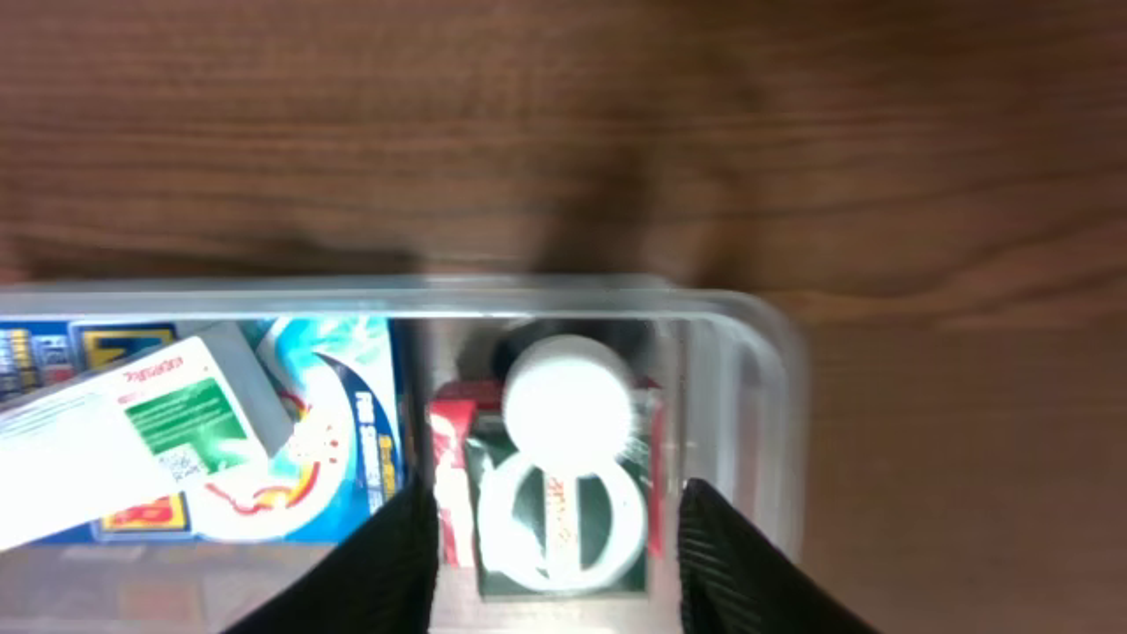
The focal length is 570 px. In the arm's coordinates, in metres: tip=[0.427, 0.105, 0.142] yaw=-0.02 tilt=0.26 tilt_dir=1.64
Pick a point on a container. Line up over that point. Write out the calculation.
Container: at (722, 360)
Going straight down, the gripper lands at: (564, 410)
Offset right in the picture ≈ 0.067 m
Offset up in the picture ≈ -0.012 m, after correcting for the viewing angle (in raw pixels, the point is above the landing spot)
Picture right, in the arm's axes = (cos(yaw), sin(yaw)) = (cos(-0.02), sin(-0.02)) = (1.000, -0.020)
Picture up, in the arm's axes = (-sin(yaw), cos(yaw)) = (0.020, 1.000)
Move = offset right · picture right + offset up · picture up = 0.067 · (1.000, -0.020) + (-0.012) · (0.020, 1.000) = (0.067, -0.013) m
Goal = tip + move = (0.427, 0.105) + (0.067, -0.013) = (0.494, 0.092) m
Length of the move = √(0.067² + (-0.013)²) = 0.068 m
Lined up to begin with (within 0.02 m)? 0.068 ≥ 0.02, so no
